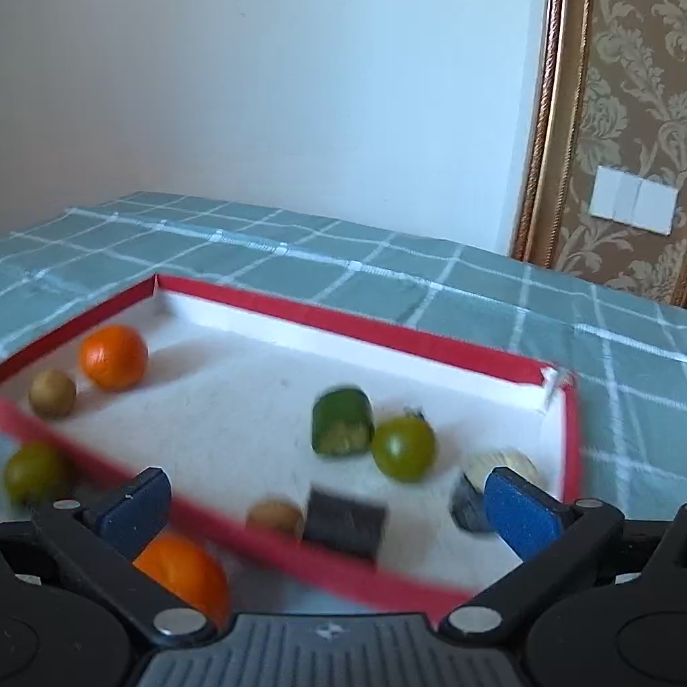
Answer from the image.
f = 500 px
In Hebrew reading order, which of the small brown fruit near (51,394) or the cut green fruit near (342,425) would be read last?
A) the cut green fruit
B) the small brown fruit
B) the small brown fruit
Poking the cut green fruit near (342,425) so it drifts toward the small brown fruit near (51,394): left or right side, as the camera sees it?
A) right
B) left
A) right
